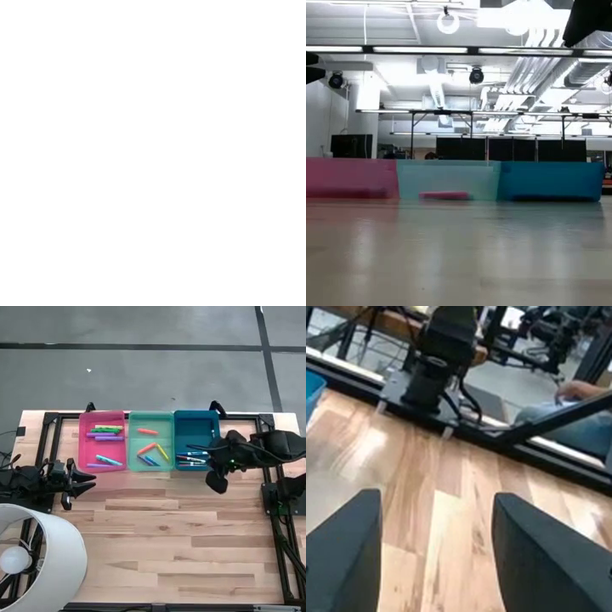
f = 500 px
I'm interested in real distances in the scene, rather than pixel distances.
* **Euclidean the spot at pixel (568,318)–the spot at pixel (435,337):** 239.1 centimetres.
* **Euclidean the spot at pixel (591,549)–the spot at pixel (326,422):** 57.7 centimetres.
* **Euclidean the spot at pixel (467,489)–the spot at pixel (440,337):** 22.9 centimetres.
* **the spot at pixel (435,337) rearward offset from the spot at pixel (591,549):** 62.2 centimetres.
